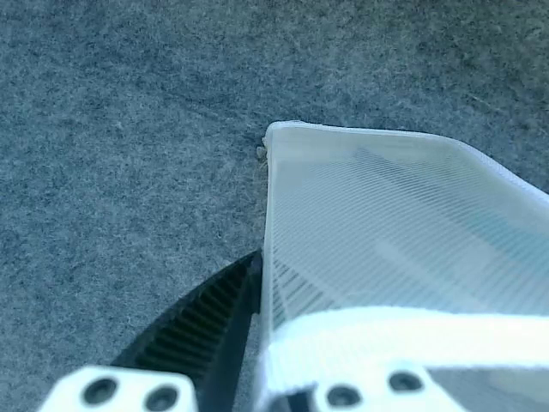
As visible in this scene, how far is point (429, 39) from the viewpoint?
24.6cm

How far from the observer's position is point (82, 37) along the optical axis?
242mm

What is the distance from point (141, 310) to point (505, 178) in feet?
0.793

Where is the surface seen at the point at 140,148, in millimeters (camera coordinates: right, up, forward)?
(-86, 42, 243)

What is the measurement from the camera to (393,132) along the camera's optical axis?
0.241 m

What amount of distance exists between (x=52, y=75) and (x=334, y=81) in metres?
0.175

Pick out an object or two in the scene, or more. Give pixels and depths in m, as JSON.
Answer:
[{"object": "pouch", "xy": [386, 223], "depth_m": 0.223}]

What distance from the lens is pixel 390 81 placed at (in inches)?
9.68

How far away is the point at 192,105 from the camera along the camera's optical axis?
0.244 meters

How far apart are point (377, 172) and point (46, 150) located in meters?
0.205

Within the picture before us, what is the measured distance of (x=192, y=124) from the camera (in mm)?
244

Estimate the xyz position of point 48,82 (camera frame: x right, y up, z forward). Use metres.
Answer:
(-0.142, 0.082, 0.242)

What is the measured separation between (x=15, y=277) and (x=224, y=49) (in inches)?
7.63

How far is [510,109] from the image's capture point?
9.74 inches

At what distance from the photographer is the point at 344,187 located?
22.8 cm
